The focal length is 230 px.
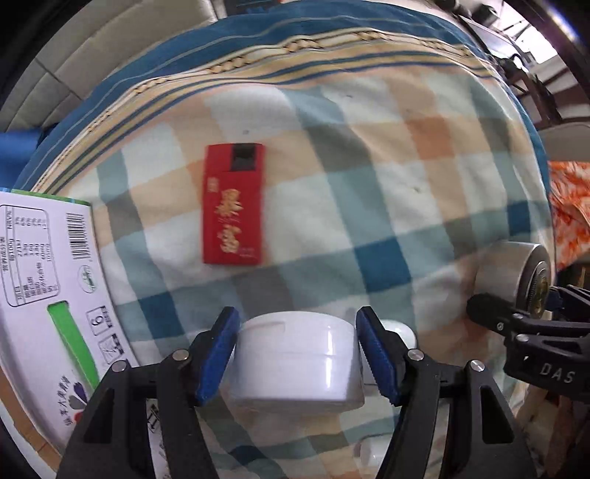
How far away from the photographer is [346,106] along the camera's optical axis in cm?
13.0

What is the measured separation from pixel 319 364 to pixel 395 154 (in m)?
0.137

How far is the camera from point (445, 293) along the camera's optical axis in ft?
0.479

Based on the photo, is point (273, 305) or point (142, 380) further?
point (273, 305)

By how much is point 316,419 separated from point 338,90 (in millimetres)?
259

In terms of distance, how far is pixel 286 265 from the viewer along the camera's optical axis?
0.142 meters

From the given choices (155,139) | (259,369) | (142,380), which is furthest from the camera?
(155,139)

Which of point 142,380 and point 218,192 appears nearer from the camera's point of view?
point 142,380

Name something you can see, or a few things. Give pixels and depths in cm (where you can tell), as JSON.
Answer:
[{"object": "cardboard box", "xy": [44, 280]}, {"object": "checked cloth", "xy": [369, 166], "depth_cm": 13.6}, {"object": "white round tin", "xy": [298, 359], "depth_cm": 9.2}, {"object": "red lighter", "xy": [233, 203], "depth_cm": 13.7}]

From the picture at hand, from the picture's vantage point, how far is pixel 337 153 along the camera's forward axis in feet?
0.441

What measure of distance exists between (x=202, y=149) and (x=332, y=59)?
0.387 ft

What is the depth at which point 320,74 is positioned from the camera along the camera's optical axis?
0.416 ft

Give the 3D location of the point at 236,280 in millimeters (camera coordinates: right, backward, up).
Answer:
(-40, -142, -20)

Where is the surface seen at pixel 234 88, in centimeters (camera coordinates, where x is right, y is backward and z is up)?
(-4.5, -12.5, 11.6)

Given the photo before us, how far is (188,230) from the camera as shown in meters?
0.138

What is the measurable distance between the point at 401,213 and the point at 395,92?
9.4cm

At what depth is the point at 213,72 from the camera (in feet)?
0.426

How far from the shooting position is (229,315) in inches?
4.35
